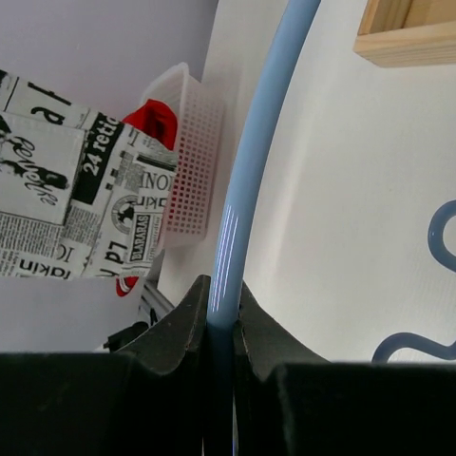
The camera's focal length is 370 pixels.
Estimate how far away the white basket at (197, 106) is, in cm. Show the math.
Actual size ≈ 31.4 cm
Opposite edges: (176, 65), (200, 240)
Apparent size = sqrt((200 - 176)^2 + (240 - 65)^2) = 177 px
Depth = focal length * actual size / apparent size = 370 * 31.4 / 177 = 65.6 cm
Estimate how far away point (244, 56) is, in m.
0.676
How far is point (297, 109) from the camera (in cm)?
53.1
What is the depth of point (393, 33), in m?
0.351
